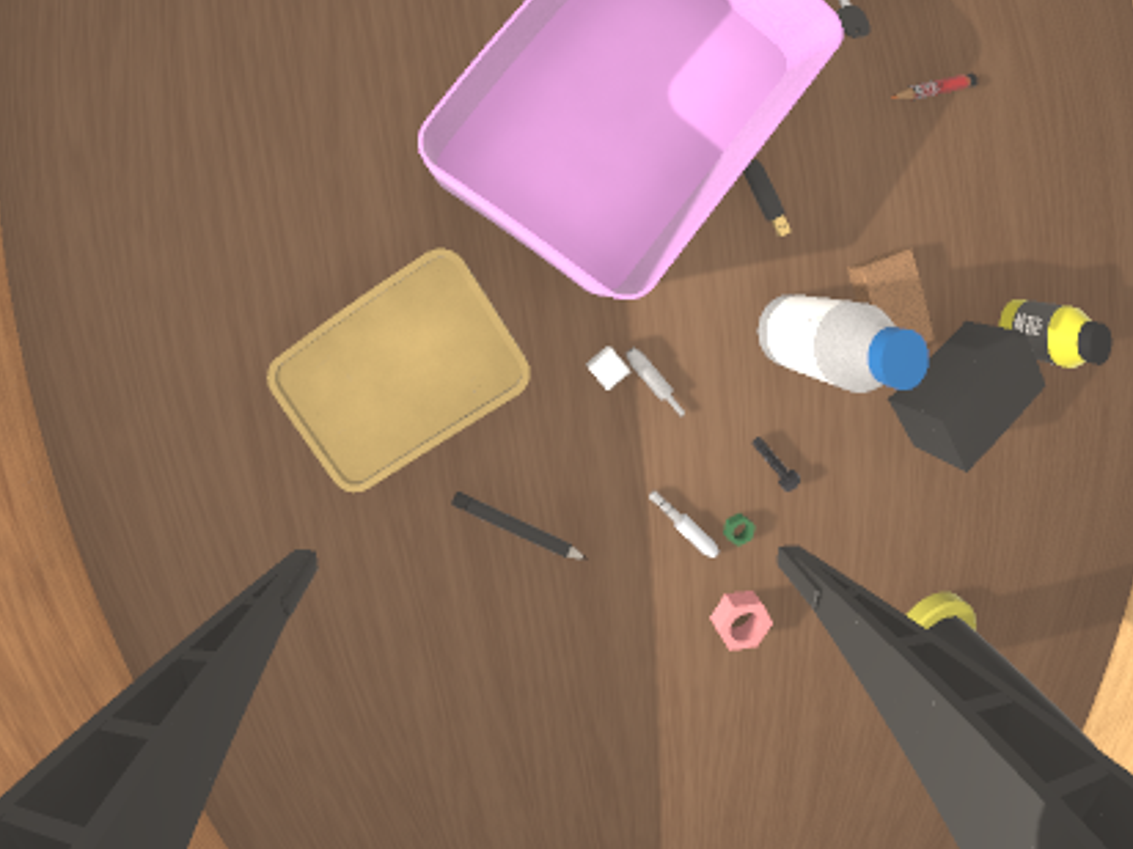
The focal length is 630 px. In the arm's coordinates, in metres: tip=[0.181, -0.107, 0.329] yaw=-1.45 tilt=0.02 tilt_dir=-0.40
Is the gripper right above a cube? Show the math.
Cube: at (609, 366)
Where the gripper would land: (519, 376)
Gap right in the picture ~ 0.053 m
Gap up in the picture ~ 0.009 m
Picture right, in the arm's axes = (cos(yaw), sin(yaw)) = (cos(-1.45), sin(-1.45)) = (0.121, -0.993)
Picture up, in the arm's axes = (-sin(yaw), cos(yaw)) = (0.993, 0.121)
Move = gap right * picture right + gap up * picture up = 0.053 * (0.121, -0.993) + 0.009 * (0.993, 0.121) = (0.015, -0.052) m
New position = tip + move = (0.181, -0.107) + (0.015, -0.052) = (0.196, -0.159) m
Distance to move = sqrt(0.015**2 + (-0.052)**2) = 0.054 m
Lined up (within 0.02 m)? 0.054 >= 0.02, so no
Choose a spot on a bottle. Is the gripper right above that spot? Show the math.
Bottle: at (842, 344)
Where the gripper would land: (519, 376)
Gap right in the picture ~ 0.162 m
Gap up in the picture ~ 0.036 m
Picture right, in the arm's axes = (cos(yaw), sin(yaw)) = (cos(-1.45), sin(-1.45)) = (0.121, -0.993)
Picture up, in the arm's axes = (-sin(yaw), cos(yaw)) = (0.993, 0.121)
Move = gap right * picture right + gap up * picture up = 0.162 * (0.121, -0.993) + 0.036 * (0.993, 0.121) = (0.055, -0.157) m
New position = tip + move = (0.181, -0.107) + (0.055, -0.157) = (0.236, -0.264) m
Distance to move = sqrt(0.055**2 + (-0.157)**2) = 0.166 m
Lined up (within 0.02 m)? 0.166 >= 0.02, so no
